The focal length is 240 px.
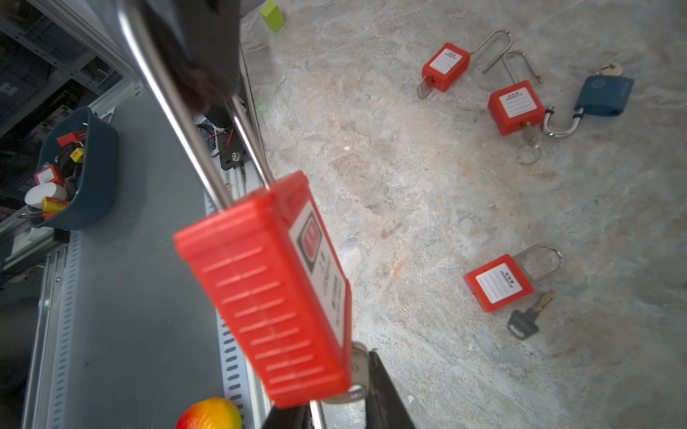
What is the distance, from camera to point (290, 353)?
5.7 centimetres

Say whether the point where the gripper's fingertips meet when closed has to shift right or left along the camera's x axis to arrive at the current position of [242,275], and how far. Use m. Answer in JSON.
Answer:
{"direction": "left", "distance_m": 0.017}

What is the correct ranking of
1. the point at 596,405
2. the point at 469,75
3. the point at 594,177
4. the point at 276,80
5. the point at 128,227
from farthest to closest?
1. the point at 128,227
2. the point at 276,80
3. the point at 469,75
4. the point at 594,177
5. the point at 596,405

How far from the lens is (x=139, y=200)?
490 mm

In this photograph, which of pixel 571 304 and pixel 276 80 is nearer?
pixel 571 304

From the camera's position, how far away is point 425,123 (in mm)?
324

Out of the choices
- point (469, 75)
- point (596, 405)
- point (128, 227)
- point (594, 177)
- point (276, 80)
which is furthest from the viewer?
point (128, 227)

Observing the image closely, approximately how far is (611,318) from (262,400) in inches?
14.66

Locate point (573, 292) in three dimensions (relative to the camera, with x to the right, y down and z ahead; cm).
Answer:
(23.2, 5.5, 23.1)

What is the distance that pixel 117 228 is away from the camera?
1.612 ft

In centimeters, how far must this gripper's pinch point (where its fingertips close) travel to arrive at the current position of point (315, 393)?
3.7

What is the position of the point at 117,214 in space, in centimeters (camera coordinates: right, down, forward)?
(-44.7, -3.4, 50.4)

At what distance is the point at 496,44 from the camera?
0.317 metres

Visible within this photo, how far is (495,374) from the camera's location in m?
0.235

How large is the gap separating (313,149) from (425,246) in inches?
8.54

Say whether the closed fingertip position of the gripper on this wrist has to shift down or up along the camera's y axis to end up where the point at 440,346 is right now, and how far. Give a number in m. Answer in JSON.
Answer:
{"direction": "down", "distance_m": 0.065}

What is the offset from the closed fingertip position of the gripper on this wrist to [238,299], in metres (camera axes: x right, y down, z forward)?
(-0.019, -0.037, -0.042)

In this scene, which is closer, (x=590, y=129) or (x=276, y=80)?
(x=590, y=129)

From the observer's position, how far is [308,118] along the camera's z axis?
1.303ft

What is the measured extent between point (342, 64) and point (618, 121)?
1.153 ft

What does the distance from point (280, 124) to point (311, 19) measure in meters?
0.214

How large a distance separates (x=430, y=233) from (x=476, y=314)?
0.092 m

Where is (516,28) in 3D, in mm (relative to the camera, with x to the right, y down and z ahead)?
(240, -246, 313)

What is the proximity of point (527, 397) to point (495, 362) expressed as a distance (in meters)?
0.034

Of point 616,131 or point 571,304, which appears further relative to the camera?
point 616,131

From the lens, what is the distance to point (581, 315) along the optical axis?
22.5 cm

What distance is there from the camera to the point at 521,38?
1.009 feet
